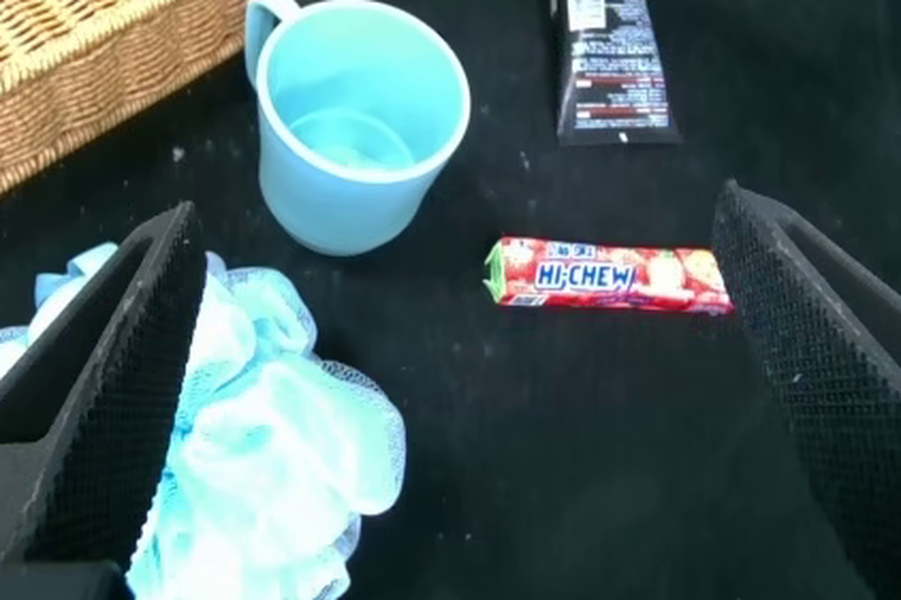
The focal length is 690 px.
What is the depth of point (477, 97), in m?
0.378
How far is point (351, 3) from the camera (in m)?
0.263
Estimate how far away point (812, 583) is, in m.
0.308
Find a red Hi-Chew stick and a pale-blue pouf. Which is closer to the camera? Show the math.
Red Hi-Chew stick: pixel (609, 278), depth ~ 32.8 cm
Pale-blue pouf: pixel (246, 460), depth ~ 19.5 cm
Depths: 19.5 < 32.8
Closer to the camera: pale-blue pouf
